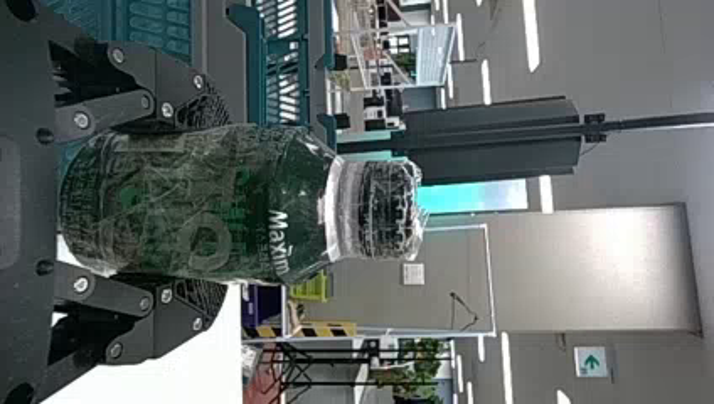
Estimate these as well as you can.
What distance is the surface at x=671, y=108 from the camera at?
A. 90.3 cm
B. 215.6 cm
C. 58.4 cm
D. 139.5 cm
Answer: B
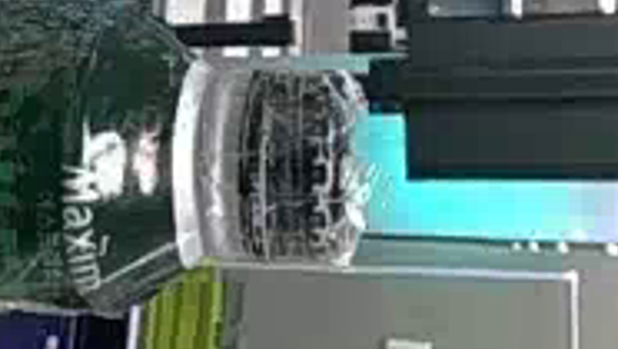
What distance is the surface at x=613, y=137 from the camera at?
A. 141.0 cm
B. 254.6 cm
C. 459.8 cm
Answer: A
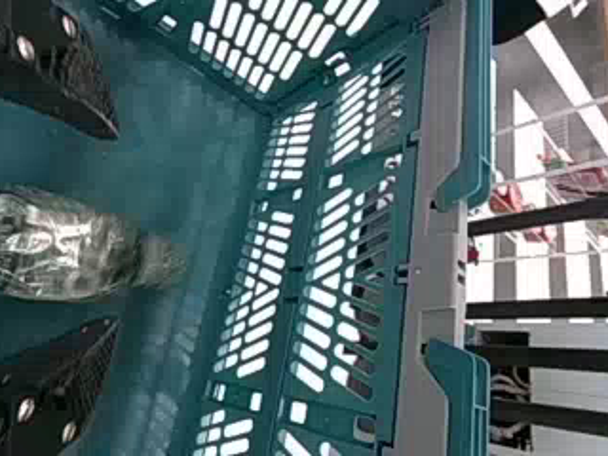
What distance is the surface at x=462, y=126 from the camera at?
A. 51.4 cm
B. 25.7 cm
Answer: B
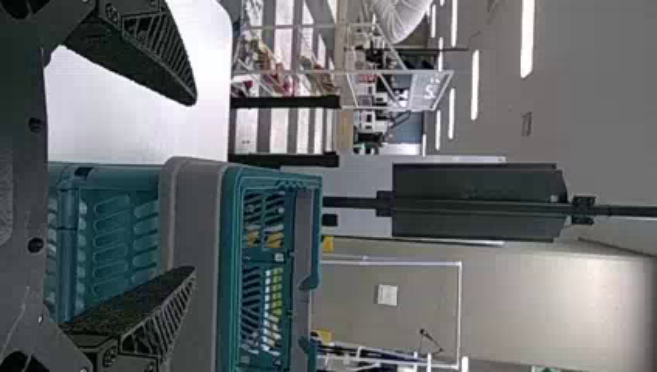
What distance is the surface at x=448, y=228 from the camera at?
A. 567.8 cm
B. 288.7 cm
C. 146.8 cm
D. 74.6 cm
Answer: C
